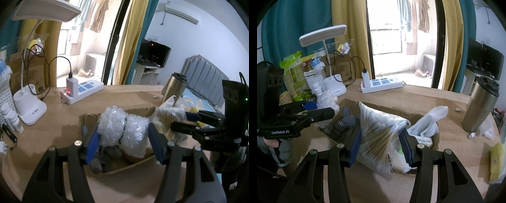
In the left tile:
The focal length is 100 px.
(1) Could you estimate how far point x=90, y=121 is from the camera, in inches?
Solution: ~8.0 inches.
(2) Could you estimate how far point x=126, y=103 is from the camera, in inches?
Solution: ~15.4 inches.
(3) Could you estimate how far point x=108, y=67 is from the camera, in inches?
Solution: ~48.8 inches.
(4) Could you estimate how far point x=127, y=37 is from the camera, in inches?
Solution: ~30.8 inches.
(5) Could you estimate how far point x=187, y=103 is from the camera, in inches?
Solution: ~44.4 inches.
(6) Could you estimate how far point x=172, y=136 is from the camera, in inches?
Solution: ~5.9 inches.
